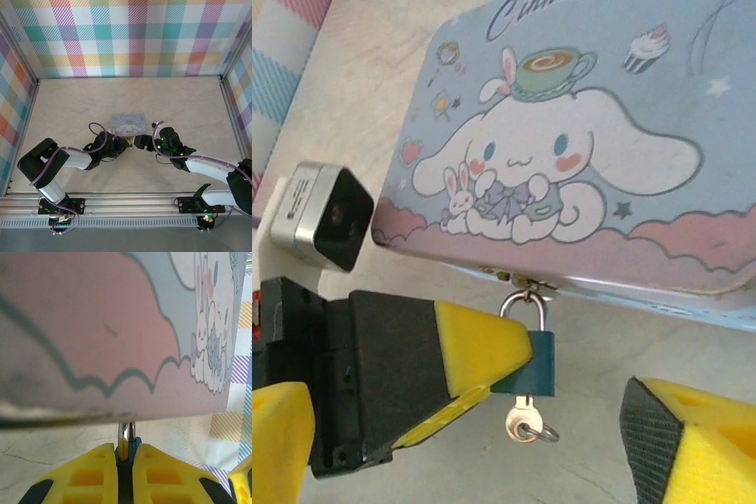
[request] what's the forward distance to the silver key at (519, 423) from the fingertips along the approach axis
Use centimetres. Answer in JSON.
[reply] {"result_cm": 4.5}
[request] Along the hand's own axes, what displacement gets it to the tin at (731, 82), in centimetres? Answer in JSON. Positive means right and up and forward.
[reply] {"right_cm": 7.1, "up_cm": 5.9, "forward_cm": 5.5}
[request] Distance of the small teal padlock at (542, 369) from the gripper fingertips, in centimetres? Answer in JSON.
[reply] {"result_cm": 7.7}
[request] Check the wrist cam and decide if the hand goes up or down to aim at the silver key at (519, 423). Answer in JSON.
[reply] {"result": "down"}
